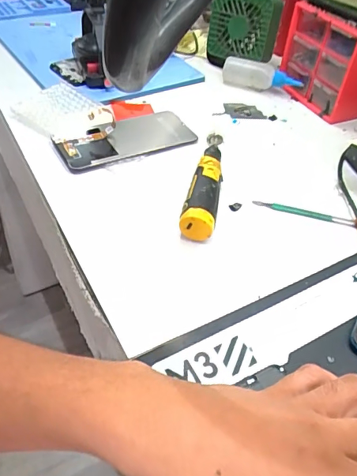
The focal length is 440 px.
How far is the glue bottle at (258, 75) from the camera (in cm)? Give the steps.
Edge pixels: (222, 69), (303, 85)
True size across the view: about 12.3 cm
Size in the image = sqrt((303 - 222)^2 + (85 - 69)^2) = 83 px
Depth = focal length * true size / size in the image = 440 * 12.3 / 83 = 65.2 cm
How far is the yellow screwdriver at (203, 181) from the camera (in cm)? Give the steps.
Edge pixels: (213, 133), (194, 242)
True size across the view: about 11.5 cm
Size in the image = sqrt((213 - 194)^2 + (242 - 133)^2) = 111 px
Depth = focal length * true size / size in the image = 440 * 11.5 / 111 = 45.6 cm
